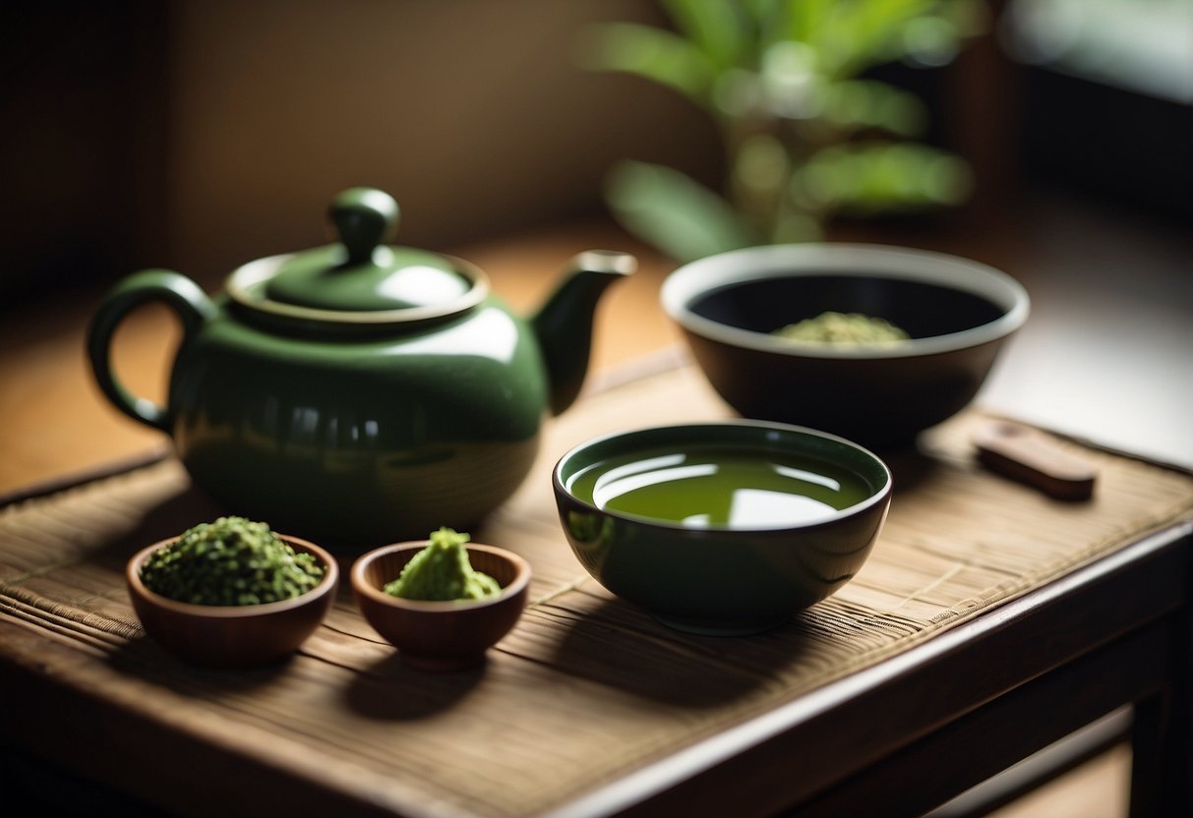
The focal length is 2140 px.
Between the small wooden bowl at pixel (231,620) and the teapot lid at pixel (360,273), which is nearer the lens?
small wooden bowl

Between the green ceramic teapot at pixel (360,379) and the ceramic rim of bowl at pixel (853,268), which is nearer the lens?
green ceramic teapot

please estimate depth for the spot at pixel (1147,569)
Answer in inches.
29.6

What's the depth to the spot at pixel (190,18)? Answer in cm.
118.0

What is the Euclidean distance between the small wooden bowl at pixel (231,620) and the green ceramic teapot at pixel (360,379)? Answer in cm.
11.4

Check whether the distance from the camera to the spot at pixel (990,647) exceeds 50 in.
No

